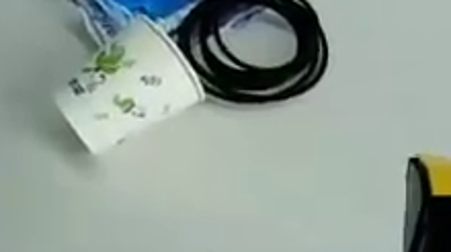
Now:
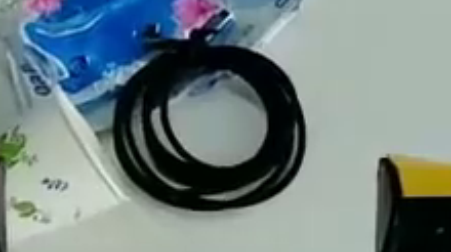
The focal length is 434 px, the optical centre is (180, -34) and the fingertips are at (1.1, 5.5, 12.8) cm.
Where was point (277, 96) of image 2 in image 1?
[302, 17]
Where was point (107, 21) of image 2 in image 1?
out of view
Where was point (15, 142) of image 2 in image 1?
[114, 53]
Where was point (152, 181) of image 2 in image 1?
[214, 87]
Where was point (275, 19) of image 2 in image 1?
out of view
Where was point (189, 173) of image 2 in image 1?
[244, 76]
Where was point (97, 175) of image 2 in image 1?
[184, 69]
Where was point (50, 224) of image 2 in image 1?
[144, 118]
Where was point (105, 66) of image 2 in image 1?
[161, 12]
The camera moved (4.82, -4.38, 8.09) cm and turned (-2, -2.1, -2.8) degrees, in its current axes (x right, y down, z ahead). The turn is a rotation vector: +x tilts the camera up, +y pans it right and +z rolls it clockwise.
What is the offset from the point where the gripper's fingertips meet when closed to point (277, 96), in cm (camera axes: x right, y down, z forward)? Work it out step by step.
In image 1: (302, 17)
Lens distortion: small
Corrected for the turn = (302, 17) rotated by (2, 2.1, 2.8) degrees = (317, 8)
Parallax in y = 8 - 96 = -88 px
Pixels from centre = 8 - (-34) = 42 px
Depth = (focal length · move down - pixels from centre · move ahead) / parallax = (434 · (-4.38) - 42 · 8.09) / (-88) = (-1900.92 - 339.78) / (-88) = -2240.7 / (-88) = 25.5 cm
Right of the camera ≈ 6.0 cm
Down from the camera ≈ 8.1 cm
From the fingertips = (right, down, depth) - fingertips = (6.0, 8.1, 25.5) - (1.1, 5.5, 12.8) = (4.9, 2.6, 12.7) cm
If I closed now, would that point be between the fingertips? no
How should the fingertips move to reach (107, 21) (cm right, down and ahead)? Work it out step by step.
In image 1: out of view, so can't triangulate
Depth ≈ 29.2 cm
Right of the camera = (x - centre x) · depth / focal length = (107 - 180) · 29.2 / 434 = -4.9 cm
Down from the camera = (y - centre y) · depth / focal length = (21 - (-34)) · 29.2 / 434 = 3.7 cm
From the fingertips = (right, down, depth) - fingertips = (-4.9, 3.7, 29.2) - (1.1, 5.5, 12.8) = (-6.0, -1.8, 16.4) cm
If I closed now, would that point be between the fingertips? no
